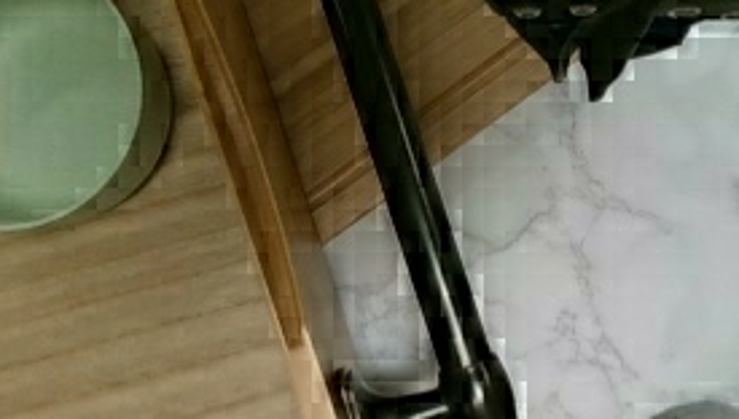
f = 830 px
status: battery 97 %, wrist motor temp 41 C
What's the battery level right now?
The battery is at 97 %.

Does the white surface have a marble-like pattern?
Yes, grey veining.

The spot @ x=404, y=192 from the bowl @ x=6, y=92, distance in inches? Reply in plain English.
I get 7.9 inches.

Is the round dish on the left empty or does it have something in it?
The visible part of the dish looks empty.

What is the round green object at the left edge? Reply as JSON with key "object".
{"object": "bowl or shallow dish"}

